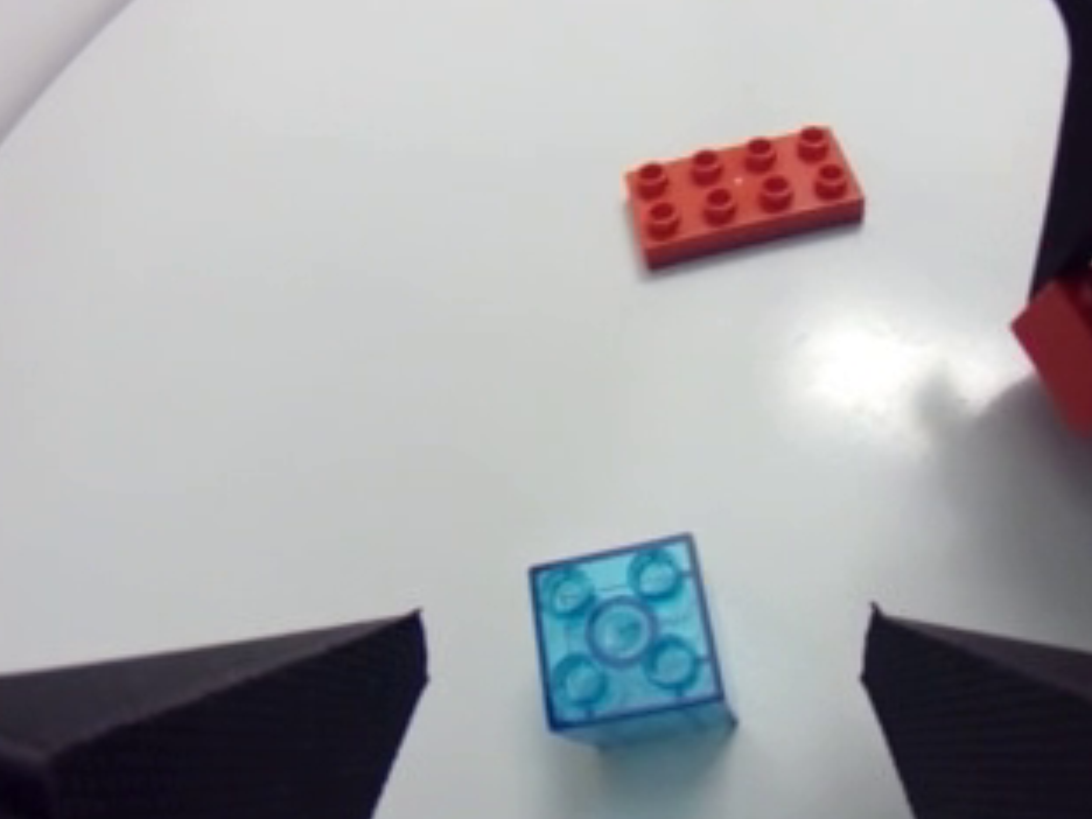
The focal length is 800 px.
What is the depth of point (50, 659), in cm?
19.7
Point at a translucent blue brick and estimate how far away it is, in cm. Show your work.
Pixel: (624, 631)
Edge pixels: (540, 665), (708, 629)
Size in the image = sqrt((708 - 540)^2 + (665 - 629)^2) = 172 px
Physical size ≈ 3.0 cm
Distance = focal length * physical size / size in the image = 800 * 3.0 / 172 = 14.0 cm
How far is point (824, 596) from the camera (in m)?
0.169
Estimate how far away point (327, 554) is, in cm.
19.6
